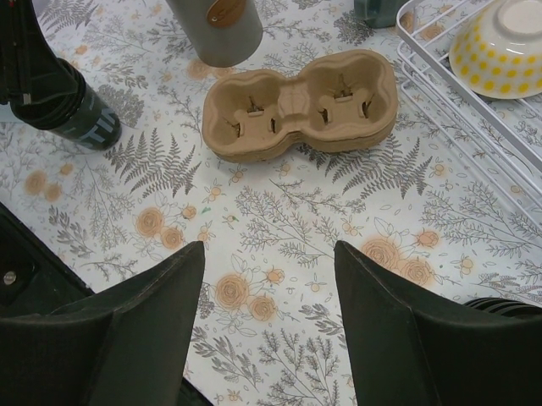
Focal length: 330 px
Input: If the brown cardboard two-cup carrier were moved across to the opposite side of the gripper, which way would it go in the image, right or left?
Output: left
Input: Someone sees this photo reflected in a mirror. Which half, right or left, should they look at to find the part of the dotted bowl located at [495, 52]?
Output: left
